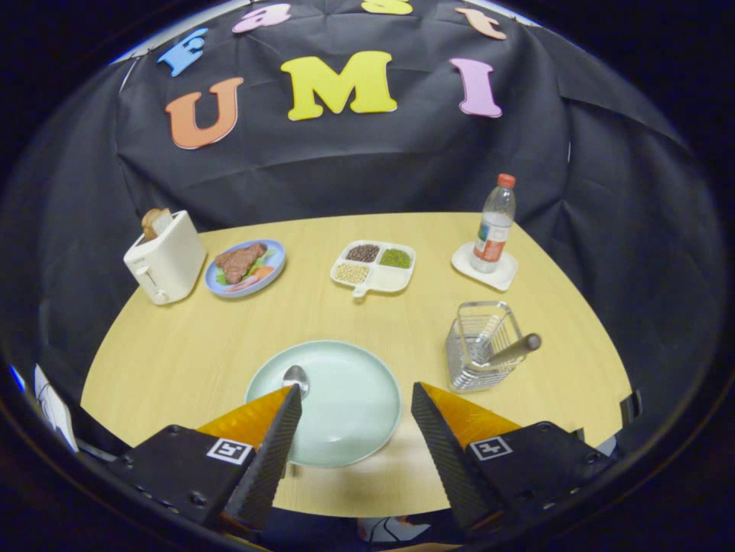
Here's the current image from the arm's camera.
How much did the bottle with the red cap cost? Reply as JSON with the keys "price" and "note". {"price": null, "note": "The photo does not show what the bottle cost, so I can't tell."}
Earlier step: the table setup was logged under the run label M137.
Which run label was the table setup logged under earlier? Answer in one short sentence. The table setup was logged under run label M137.
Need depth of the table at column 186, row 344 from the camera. 13.3 inches
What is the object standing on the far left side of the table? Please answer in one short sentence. It is a white toaster with bread in it.
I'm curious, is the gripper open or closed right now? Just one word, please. Open
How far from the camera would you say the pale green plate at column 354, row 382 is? 11.6 inches
